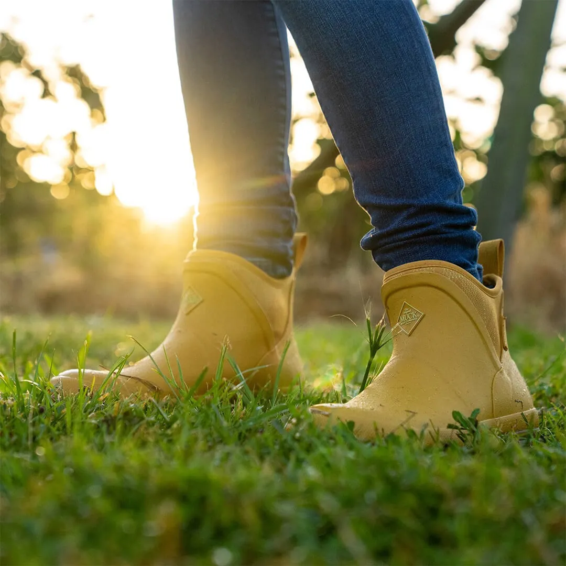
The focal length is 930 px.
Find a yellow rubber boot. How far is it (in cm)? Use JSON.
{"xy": [214, 324], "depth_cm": 108.4}
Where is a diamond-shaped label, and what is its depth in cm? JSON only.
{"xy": [409, 318], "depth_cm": 96.2}
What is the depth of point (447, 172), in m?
0.940
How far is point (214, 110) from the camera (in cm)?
110.8
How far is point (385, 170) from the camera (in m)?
0.942
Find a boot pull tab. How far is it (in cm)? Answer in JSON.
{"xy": [492, 257], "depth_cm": 105.0}
